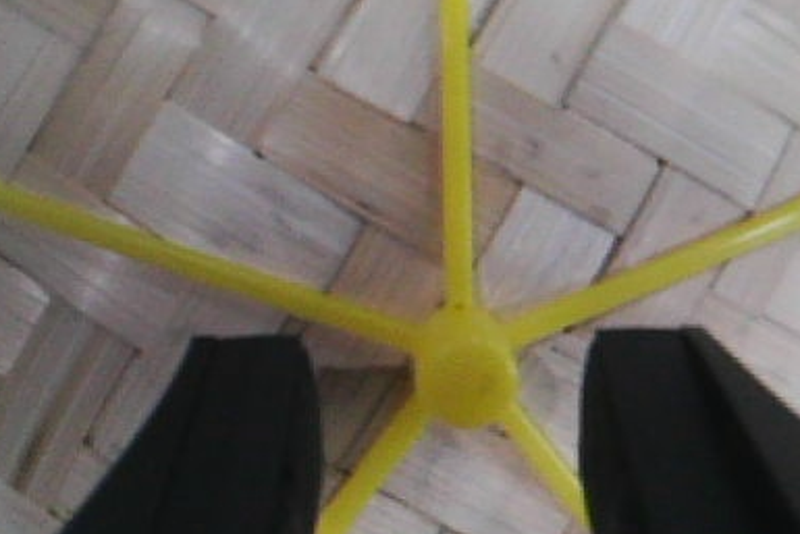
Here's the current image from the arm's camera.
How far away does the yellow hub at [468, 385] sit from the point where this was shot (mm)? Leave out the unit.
142

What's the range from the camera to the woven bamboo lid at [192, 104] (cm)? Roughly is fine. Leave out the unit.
15

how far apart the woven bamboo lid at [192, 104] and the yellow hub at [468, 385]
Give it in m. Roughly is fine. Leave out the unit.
0.06

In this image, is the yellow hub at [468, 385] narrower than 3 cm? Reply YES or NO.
YES

